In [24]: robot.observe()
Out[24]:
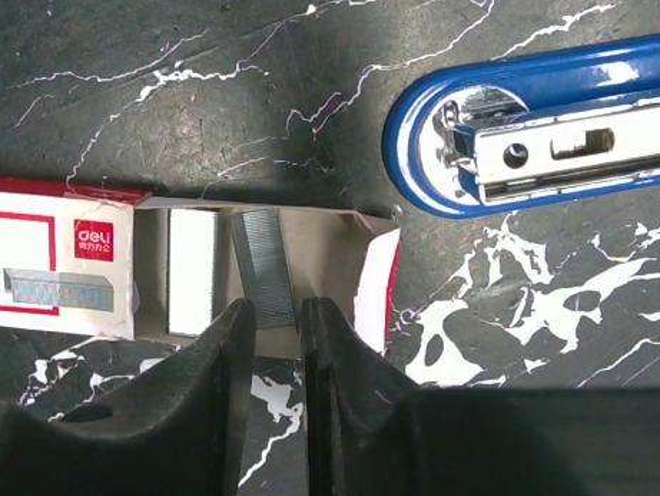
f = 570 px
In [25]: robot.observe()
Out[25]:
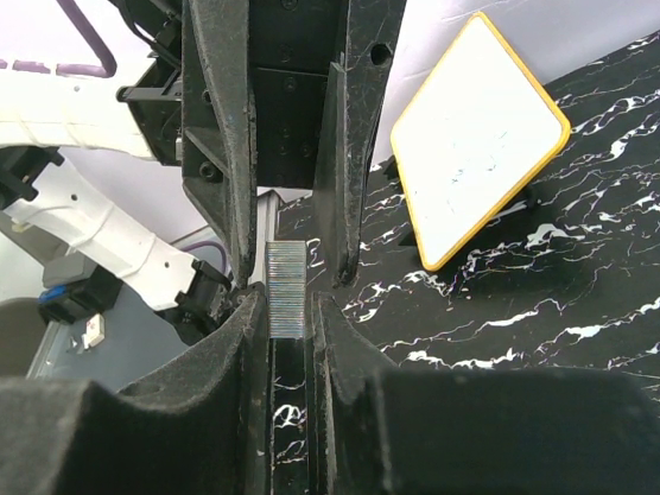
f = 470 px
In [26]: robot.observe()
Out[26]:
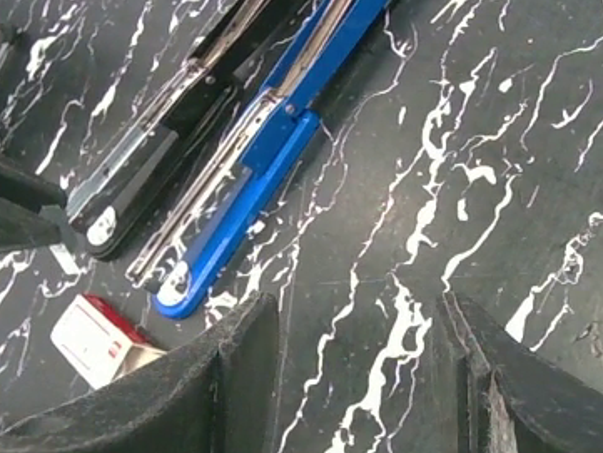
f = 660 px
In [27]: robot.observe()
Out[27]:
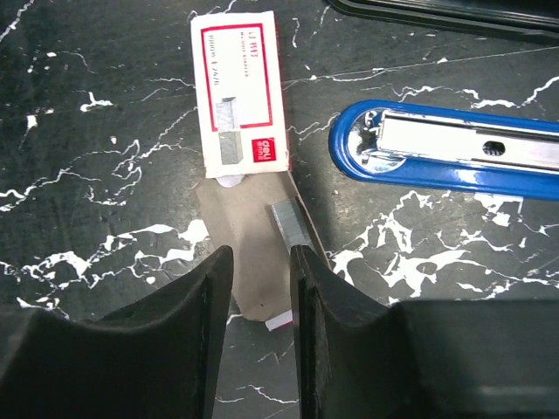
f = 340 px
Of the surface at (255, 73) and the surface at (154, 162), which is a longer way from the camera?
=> The surface at (154, 162).
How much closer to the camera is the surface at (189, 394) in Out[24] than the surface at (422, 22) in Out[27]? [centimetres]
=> 7 centimetres.
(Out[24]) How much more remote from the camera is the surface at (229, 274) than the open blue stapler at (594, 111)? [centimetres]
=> Approximately 4 centimetres.
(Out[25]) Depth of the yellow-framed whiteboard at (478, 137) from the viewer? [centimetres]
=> Approximately 53 centimetres.
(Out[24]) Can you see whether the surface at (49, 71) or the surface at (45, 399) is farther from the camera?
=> The surface at (45, 399).
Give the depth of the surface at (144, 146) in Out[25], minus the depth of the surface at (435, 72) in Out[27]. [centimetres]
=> 17 centimetres.
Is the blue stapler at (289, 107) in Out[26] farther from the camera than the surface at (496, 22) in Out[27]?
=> Yes.
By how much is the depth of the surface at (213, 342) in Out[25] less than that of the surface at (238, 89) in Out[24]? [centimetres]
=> 4 centimetres.
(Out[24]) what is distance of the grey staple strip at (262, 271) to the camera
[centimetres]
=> Approximately 15 centimetres.
